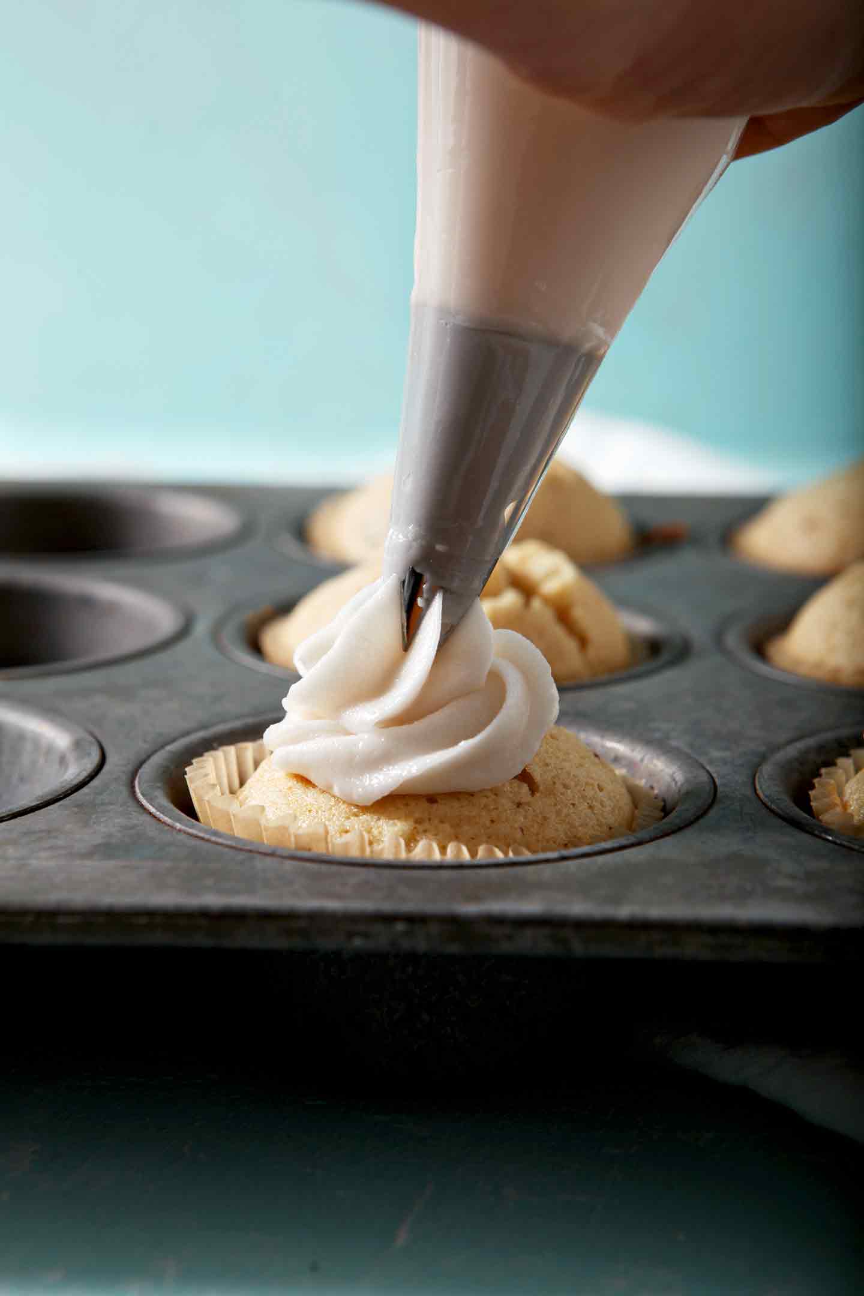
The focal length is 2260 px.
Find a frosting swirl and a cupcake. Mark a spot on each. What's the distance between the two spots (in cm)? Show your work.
Frosting swirl: at (412, 702), depth ≈ 27.0 cm
Cupcake: at (416, 748), depth ≈ 27.4 cm
Difference in the image plane ≈ 0.6 cm
Depth difference = 27.4 - 27.0 = 0.4 cm
Straight-line distance = √(difference in the image plane² + depth difference²) = √(0.6² + 0.4²) = 0.7 cm
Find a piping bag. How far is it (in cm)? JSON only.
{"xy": [518, 294], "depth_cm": 23.1}
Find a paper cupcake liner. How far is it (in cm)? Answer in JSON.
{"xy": [356, 843], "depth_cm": 27.3}
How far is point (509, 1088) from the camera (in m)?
0.279
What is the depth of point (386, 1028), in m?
0.272
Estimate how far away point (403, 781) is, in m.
0.273
